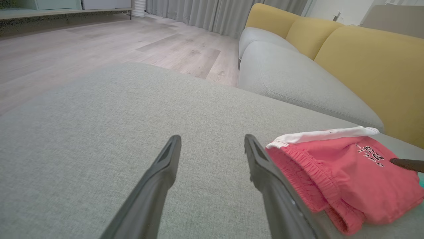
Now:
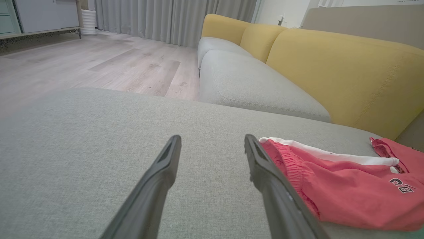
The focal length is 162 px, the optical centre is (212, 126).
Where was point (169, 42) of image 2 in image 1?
[211, 30]
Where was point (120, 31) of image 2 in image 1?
[166, 15]
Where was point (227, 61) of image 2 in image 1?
[273, 53]
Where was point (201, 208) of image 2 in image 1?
[257, 194]
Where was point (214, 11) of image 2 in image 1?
[262, 1]
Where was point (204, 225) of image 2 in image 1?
[260, 211]
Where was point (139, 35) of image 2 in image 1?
[183, 21]
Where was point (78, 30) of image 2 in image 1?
[129, 11]
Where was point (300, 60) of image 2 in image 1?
[357, 61]
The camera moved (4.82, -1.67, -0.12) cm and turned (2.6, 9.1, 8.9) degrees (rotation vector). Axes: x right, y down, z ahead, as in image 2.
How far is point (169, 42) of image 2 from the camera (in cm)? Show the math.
Match in image 1: (211, 30)
Lens distortion: small
Without the rotation = (211, 30) rotated by (-2.6, -9.1, -8.9) degrees = (171, 41)
Shift in x = 171 - 169 = 2 px, too small to triangulate
Estimated depth: about 333.4 cm
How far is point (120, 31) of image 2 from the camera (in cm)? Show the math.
Match in image 1: (166, 15)
Lens distortion: small
Without the rotation = (166, 15) rotated by (-2.6, -9.1, -8.9) degrees = (121, 29)
Shift in y = 29 - 31 = -2 px, too small to triangulate
Estimated depth: about 316.9 cm
